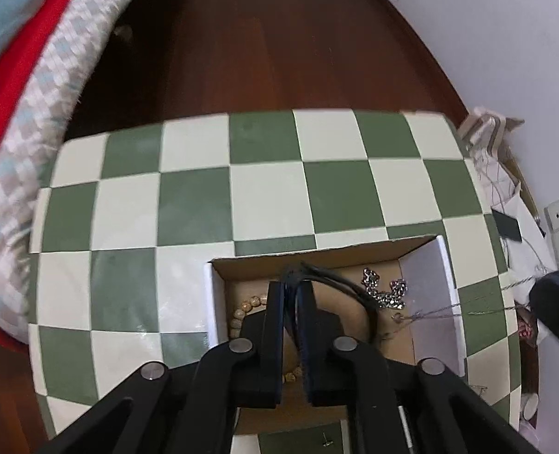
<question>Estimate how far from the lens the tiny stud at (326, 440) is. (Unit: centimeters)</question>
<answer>20</answer>
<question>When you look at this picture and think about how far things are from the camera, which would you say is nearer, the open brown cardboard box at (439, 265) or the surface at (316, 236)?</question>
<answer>open brown cardboard box at (439, 265)</answer>
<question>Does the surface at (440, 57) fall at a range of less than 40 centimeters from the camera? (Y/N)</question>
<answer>N</answer>
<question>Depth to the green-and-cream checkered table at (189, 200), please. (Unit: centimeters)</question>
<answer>26</answer>
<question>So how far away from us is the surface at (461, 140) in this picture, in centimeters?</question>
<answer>33</answer>
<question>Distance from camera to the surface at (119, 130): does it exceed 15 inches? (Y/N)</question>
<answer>Y</answer>
